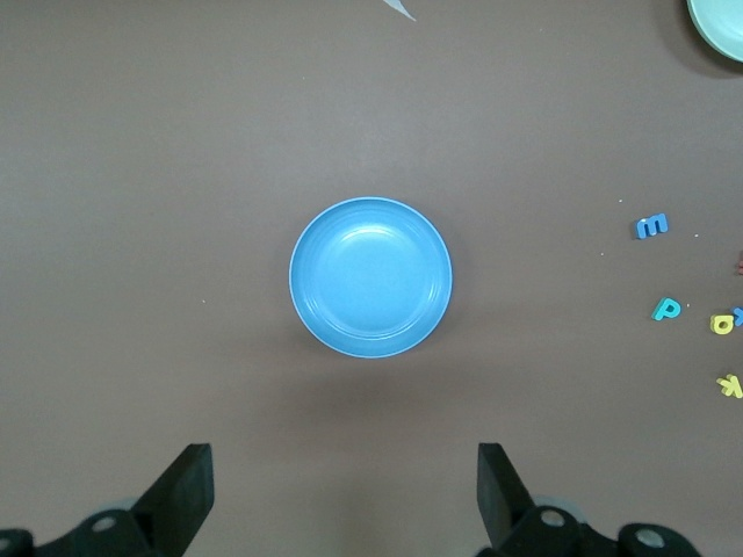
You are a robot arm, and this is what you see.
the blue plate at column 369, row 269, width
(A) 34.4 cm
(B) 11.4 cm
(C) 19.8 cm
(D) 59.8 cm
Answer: C
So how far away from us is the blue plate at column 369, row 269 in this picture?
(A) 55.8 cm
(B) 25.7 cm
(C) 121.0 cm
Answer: A
